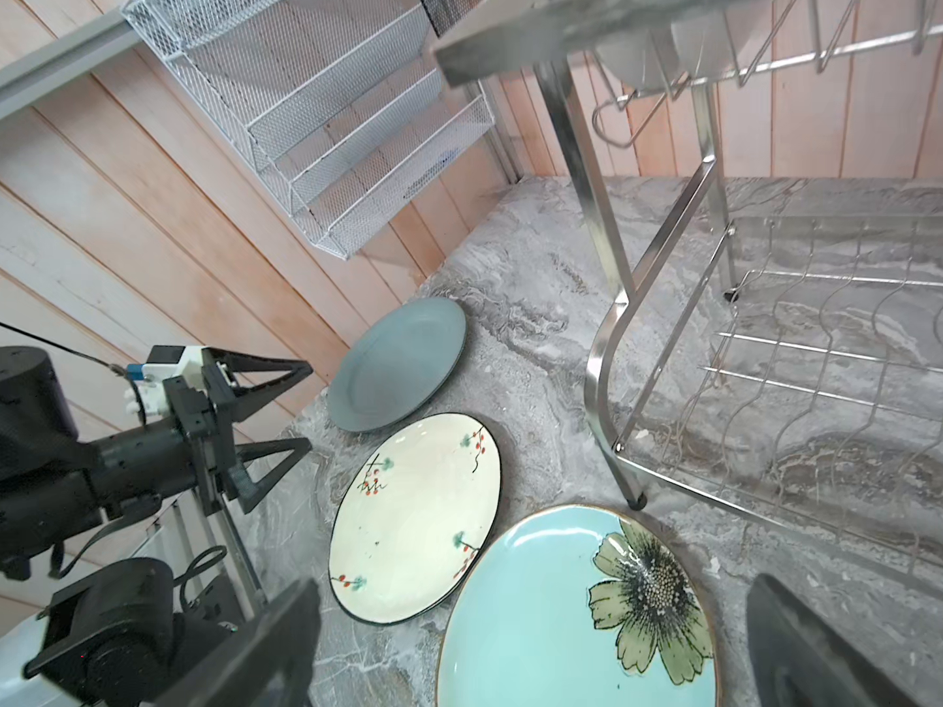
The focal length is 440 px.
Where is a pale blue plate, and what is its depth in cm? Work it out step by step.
Position in the image: (546, 644)
Opposite edges: (447, 627), (712, 627)
Span in pixels = 712 - 447 = 265 px
Real span ~ 19.8 cm
Depth = focal length * real span / span in pixels = 440 * 19.8 / 265 = 32.9 cm
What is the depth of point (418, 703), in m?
0.34
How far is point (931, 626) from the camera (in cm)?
25.3
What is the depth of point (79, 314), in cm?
53.6
